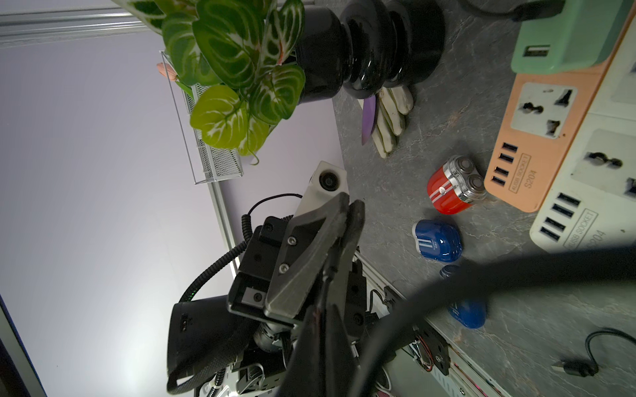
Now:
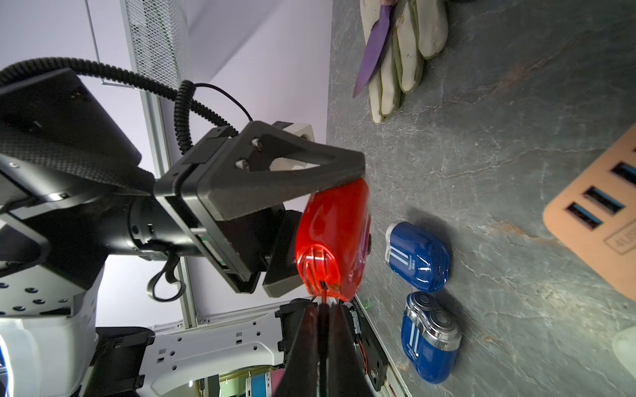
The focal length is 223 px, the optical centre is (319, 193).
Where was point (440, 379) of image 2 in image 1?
[480, 323]
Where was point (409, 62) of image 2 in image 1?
[395, 117]
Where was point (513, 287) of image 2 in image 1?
[497, 236]
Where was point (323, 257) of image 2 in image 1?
moved
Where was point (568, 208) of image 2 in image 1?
[493, 180]
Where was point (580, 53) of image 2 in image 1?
[478, 103]
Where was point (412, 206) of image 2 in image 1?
[425, 208]
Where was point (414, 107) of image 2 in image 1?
[406, 143]
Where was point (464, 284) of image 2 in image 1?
[473, 247]
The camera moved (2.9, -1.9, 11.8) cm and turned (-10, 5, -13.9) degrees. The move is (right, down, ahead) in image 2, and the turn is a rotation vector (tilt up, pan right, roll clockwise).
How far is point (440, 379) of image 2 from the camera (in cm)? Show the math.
In image 1: (480, 323)
Lens distortion: small, but non-square pixels can throw off triangulation
Depth ≈ 20.7 cm
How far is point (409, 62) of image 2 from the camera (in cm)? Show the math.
In image 1: (395, 117)
Lens distortion: small, but non-square pixels can throw off triangulation
Depth ≈ 23.5 cm
